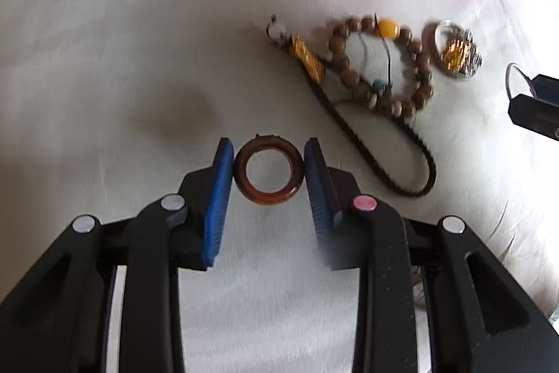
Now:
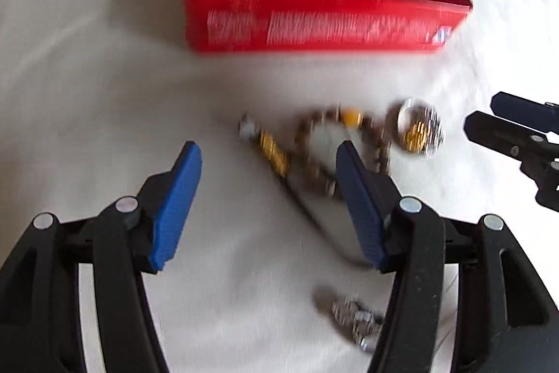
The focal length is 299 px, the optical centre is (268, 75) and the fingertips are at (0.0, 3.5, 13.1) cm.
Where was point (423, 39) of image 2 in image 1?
out of view
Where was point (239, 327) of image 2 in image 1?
[265, 274]
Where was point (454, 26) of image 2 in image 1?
out of view
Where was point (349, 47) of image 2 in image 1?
out of view
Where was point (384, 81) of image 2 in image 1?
[417, 0]
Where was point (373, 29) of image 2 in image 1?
out of view
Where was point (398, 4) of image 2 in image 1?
out of view
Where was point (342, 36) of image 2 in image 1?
out of view
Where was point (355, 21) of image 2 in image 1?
out of view
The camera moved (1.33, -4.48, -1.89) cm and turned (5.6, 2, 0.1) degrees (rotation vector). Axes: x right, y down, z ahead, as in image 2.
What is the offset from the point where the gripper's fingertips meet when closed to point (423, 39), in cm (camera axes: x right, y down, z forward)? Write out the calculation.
Same point in image 1: out of view, so can't triangulate
Estimated depth ≈ 24.5 cm
Right of the camera ≈ 14.2 cm
Down from the camera ≈ -3.3 cm
Offset = (right, down, depth) - fingertips = (14.2, -3.3, 24.5) - (0.0, 3.5, 13.1) = (14.2, -6.8, 11.4) cm
If I closed now, would that point be between the fingertips? no
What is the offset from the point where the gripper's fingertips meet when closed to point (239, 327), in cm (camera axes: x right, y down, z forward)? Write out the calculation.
Same point in image 1: (265, 274)
Lens distortion: too large to triangulate
Estimated depth ≈ 13.8 cm
Right of the camera ≈ -1.9 cm
Down from the camera ≈ 15.9 cm
Offset = (right, down, depth) - fingertips = (-1.9, 15.9, 13.8) - (0.0, 3.5, 13.1) = (-1.9, 12.4, 0.7) cm
If I closed now, would that point be between the fingertips? no
